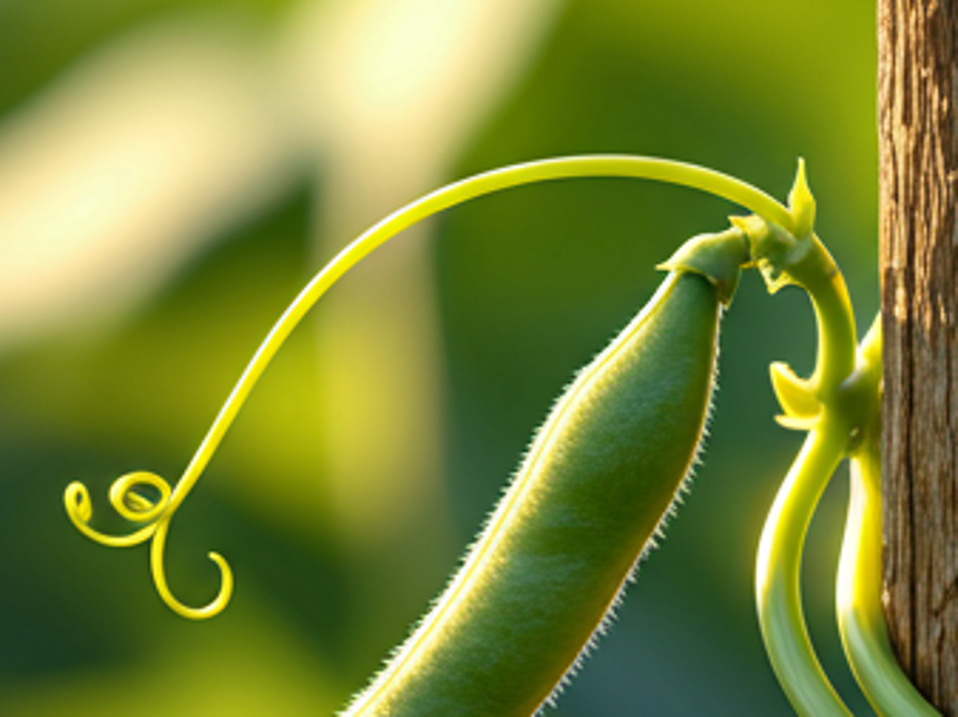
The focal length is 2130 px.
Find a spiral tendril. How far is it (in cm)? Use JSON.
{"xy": [322, 280], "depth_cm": 18.6}
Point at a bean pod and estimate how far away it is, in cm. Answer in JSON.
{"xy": [513, 596], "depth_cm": 17.4}
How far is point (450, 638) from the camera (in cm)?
17.6
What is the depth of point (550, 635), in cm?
17.5
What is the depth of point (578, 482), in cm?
17.3
